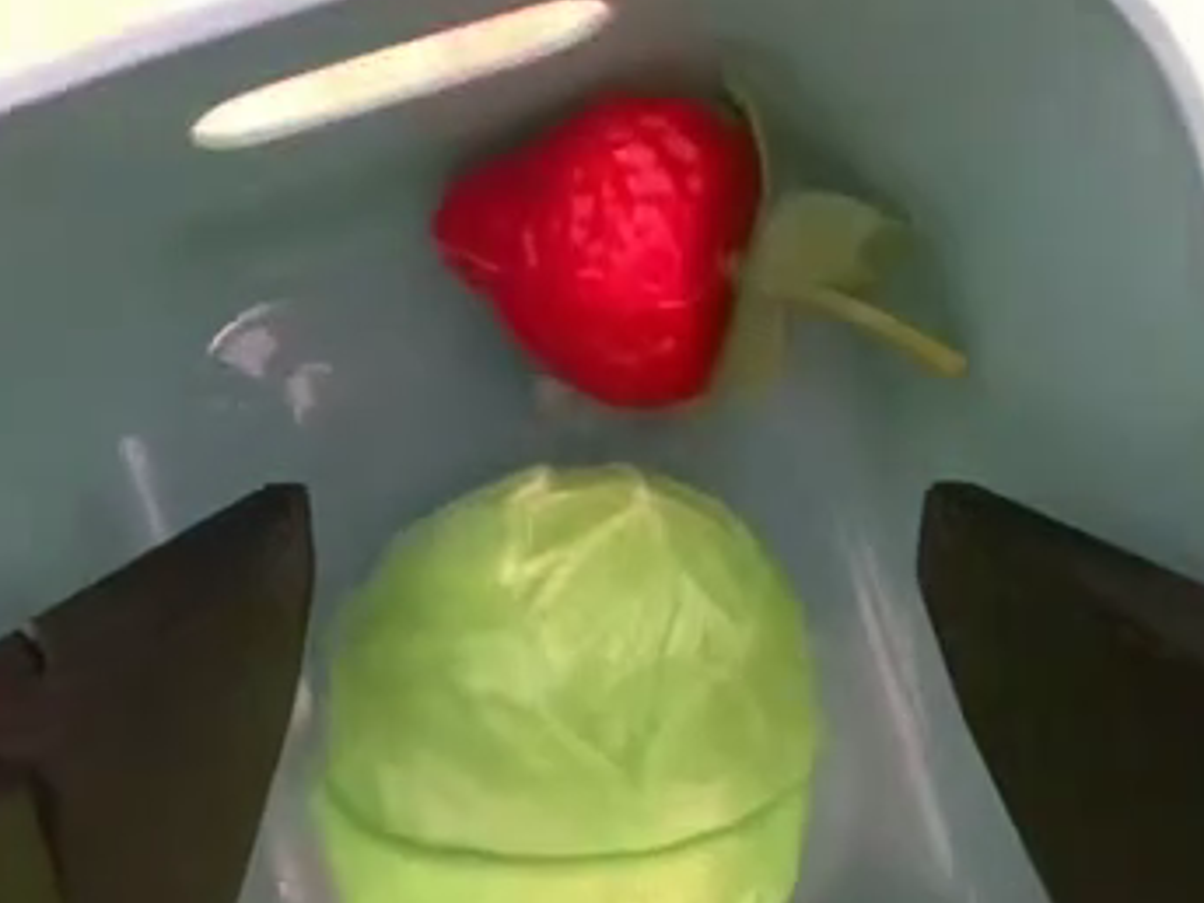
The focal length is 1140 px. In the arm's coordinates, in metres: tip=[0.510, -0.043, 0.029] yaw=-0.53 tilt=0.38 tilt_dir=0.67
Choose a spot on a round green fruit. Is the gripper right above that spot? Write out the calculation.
Round green fruit: pixel (568, 670)
Spot straight below the gripper: (628, 544)
Gap right in the image ≈ -0.008 m
Gap up in the image ≈ -0.007 m
Image right, in the arm's axes = (cos(yaw), sin(yaw)) = (cos(-0.53), sin(-0.53)) = (0.863, -0.506)
Image up, in the arm's axes = (-sin(yaw), cos(yaw)) = (0.506, 0.863)
Move = gap right × image right + gap up × image up = -0.008 × (0.863, -0.506) + (-0.007) × (0.506, 0.863) = (-0.010, -0.002) m
New position = tip + move = (0.510, -0.043) + (-0.010, -0.002) = (0.500, -0.045) m
Length of the move = √((-0.010)² + (-0.002)²) = 0.010 m
Lined up (within 0.02 m)? 0.010 < 0.02, so yes
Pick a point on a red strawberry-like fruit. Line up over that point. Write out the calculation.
Red strawberry-like fruit: pixel (603, 246)
Spot straight below the gripper: (628, 544)
Gap right in the image ≈ -0.003 m
Gap up in the image ≈ 0.028 m
Image right, in the arm's axes = (cos(yaw), sin(yaw)) = (cos(-0.53), sin(-0.53)) = (0.863, -0.506)
Image up, in the arm's axes = (-sin(yaw), cos(yaw)) = (0.506, 0.863)
Move = gap right × image right + gap up × image up = -0.003 × (0.863, -0.506) + 0.028 × (0.506, 0.863) = (0.012, 0.026) m
New position = tip + move = (0.510, -0.043) + (0.012, 0.026) = (0.522, -0.017) m
Length of the move = √(0.012² + 0.026²) = 0.029 m
Lined up already (within 0.02 m)? 0.029 ≥ 0.02, so no
